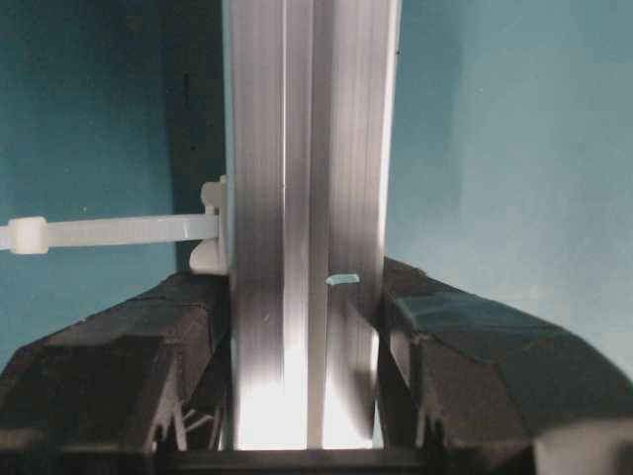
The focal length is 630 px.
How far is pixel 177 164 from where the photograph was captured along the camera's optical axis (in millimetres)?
170

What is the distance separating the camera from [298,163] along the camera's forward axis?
114 millimetres

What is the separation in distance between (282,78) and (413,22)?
0.064 m

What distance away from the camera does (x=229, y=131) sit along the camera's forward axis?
0.364 ft

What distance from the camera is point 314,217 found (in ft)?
0.382

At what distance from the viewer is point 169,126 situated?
166 millimetres

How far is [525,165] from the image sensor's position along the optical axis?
17.2cm

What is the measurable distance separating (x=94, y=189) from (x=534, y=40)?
123mm

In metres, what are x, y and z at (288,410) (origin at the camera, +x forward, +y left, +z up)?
(0.125, 0.003, -0.035)

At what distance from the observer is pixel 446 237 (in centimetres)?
17.9

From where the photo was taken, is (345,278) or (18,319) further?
(18,319)

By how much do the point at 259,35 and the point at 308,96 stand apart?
0.013 metres

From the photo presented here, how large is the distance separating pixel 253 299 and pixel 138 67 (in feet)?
0.252

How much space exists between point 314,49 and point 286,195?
1.02 inches

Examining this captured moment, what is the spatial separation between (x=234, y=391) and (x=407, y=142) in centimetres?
8.3

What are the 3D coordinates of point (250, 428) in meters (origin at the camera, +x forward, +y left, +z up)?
(0.124, 0.011, -0.039)

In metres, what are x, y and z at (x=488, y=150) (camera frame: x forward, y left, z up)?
(0.170, -0.050, 0.022)

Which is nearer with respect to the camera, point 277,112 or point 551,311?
point 277,112

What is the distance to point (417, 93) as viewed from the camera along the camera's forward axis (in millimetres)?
165

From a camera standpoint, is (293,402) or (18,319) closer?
(293,402)

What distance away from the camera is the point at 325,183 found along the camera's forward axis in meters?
0.114
